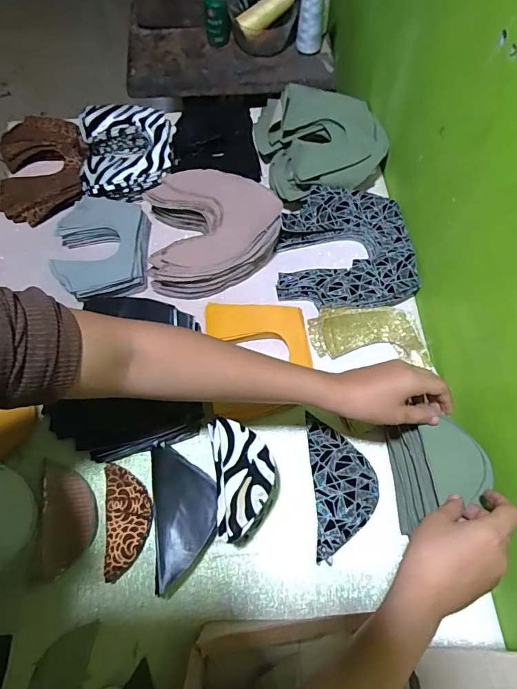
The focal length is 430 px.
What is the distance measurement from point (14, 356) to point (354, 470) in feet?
1.22

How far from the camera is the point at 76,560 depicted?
471mm

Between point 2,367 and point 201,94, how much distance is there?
726 mm

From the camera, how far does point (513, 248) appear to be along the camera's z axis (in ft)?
1.29

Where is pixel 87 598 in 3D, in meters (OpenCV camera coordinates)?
(-0.181, 0.269, 0.460)

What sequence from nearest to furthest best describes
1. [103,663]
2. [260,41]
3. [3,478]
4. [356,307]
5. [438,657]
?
1. [438,657]
2. [103,663]
3. [3,478]
4. [356,307]
5. [260,41]

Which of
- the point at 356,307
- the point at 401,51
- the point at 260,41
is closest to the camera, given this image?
the point at 356,307

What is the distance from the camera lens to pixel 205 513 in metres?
0.47

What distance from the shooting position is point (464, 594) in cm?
33.3

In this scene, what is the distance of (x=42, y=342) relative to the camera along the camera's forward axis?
0.29 m

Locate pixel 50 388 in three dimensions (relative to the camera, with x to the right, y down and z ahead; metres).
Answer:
(-0.145, 0.031, 0.304)

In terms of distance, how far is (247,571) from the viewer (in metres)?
0.47

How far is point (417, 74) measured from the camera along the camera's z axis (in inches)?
22.52

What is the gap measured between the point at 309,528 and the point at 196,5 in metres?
0.96

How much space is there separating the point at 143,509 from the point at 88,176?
0.47 metres

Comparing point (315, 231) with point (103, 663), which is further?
point (315, 231)

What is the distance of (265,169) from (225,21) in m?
0.33

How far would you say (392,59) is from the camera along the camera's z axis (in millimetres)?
662

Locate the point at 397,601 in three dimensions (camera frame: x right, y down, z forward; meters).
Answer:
(0.102, 0.188, 0.318)

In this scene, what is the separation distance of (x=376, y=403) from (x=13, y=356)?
0.992 ft

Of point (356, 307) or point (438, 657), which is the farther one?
point (356, 307)

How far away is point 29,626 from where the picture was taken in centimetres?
44.3

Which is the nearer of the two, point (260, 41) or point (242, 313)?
point (242, 313)
